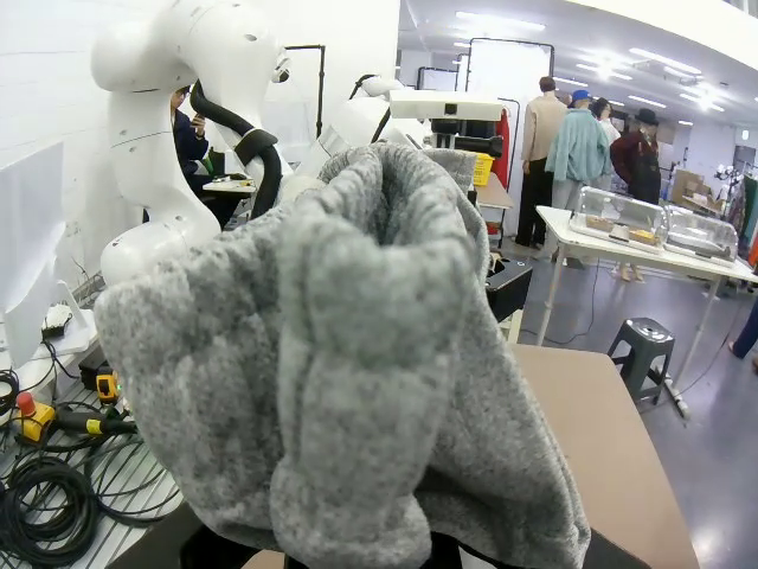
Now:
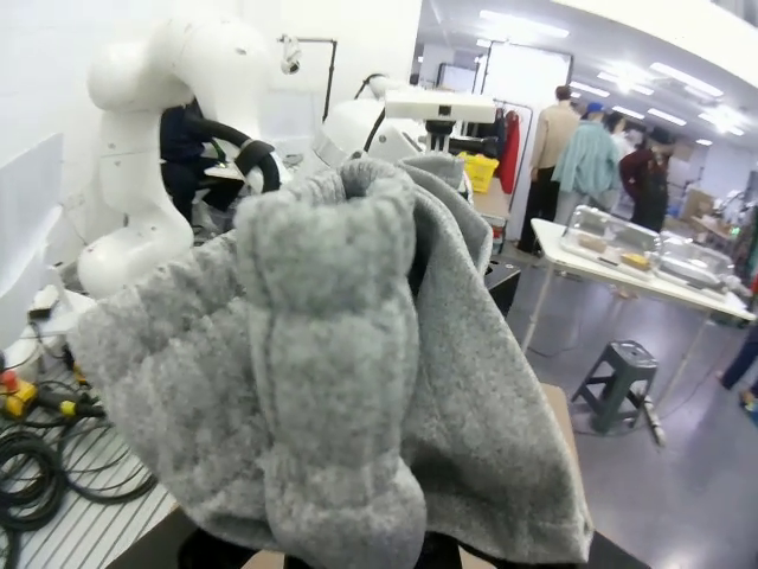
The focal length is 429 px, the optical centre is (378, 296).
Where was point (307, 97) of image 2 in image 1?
[300, 105]
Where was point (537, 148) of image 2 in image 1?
[526, 141]
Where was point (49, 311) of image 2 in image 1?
[62, 329]
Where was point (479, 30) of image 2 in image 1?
[455, 31]
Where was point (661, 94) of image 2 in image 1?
[641, 78]
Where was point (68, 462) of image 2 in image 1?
[98, 486]
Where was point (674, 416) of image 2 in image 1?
[694, 390]
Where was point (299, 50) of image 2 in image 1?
[287, 58]
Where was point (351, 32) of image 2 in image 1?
[336, 38]
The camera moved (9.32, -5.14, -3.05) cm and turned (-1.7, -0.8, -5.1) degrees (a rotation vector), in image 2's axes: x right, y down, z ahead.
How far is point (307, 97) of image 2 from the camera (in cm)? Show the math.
In image 1: (300, 105)
Lens distortion: too large to triangulate
Estimated depth ≈ 229.6 cm
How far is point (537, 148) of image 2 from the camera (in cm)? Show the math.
In image 1: (526, 141)
Lens distortion: too large to triangulate
Estimated depth ≈ 376.7 cm
